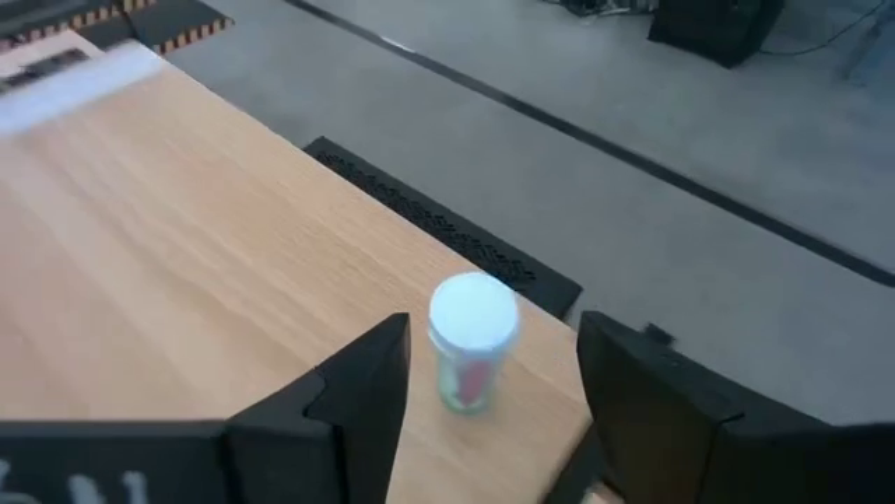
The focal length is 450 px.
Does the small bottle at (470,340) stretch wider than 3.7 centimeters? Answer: no
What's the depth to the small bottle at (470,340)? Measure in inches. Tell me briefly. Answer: In camera coordinates, the small bottle at (470,340) has a depth of 5 inches.
